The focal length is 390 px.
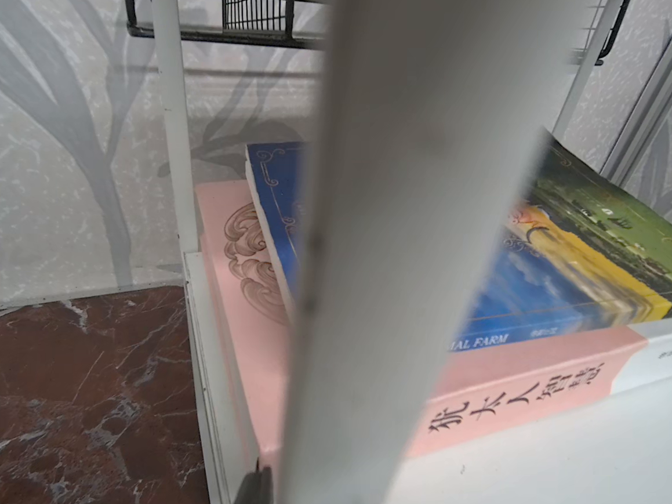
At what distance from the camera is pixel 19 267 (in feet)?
1.359

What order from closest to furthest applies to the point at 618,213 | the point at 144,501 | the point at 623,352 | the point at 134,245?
the point at 623,352
the point at 618,213
the point at 144,501
the point at 134,245

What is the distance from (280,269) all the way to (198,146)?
339 mm

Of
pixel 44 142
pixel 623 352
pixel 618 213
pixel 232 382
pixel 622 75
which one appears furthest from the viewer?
pixel 622 75

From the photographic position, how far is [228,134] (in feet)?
1.466

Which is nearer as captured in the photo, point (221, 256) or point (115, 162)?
point (221, 256)

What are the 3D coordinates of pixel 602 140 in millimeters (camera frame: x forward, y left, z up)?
(716, -443, 175)

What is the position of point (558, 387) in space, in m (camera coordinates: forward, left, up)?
(0.174, -0.092, -0.054)

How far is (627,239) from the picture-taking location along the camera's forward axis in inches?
8.26

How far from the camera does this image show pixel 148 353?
383 mm

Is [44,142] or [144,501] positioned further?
[44,142]

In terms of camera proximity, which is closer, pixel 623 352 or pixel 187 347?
pixel 623 352

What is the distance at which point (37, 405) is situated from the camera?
12.56 inches

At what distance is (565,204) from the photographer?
0.747 ft

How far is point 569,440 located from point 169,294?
413 millimetres

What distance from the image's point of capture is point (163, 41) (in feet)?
0.588

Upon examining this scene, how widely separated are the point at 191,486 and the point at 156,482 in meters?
0.028

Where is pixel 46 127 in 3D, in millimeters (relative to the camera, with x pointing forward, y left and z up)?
(363, 290, 117)

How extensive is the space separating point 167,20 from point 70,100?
0.265 meters

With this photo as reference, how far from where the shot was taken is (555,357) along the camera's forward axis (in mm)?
167

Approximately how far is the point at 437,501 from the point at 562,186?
0.591ft

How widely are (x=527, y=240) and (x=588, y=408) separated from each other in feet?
0.249

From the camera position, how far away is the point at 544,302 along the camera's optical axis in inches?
6.41
